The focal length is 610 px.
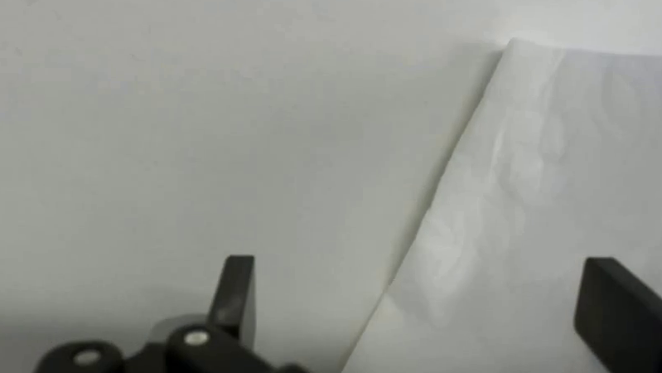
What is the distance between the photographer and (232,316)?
125 millimetres

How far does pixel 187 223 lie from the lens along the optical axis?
0.22 m

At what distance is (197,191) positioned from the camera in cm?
21.6

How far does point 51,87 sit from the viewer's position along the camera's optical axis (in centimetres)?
19.0

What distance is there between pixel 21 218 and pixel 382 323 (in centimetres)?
14.3

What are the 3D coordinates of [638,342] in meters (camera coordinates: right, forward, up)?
(0.067, 0.135, -0.034)

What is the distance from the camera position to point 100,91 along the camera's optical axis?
195 millimetres

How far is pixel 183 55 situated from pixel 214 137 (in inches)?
1.16

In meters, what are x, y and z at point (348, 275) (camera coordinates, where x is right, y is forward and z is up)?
(0.007, 0.244, -0.036)

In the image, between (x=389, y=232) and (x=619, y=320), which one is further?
(x=389, y=232)

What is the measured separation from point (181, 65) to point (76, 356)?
4.75 inches

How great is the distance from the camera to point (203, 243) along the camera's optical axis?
0.22 m

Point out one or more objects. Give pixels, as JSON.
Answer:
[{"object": "wrinkled napkin", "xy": [603, 182]}]

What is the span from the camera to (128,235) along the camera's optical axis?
8.37 inches

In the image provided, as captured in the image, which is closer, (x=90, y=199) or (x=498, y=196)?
(x=90, y=199)

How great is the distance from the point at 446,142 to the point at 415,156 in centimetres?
1.4

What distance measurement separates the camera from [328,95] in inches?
8.67
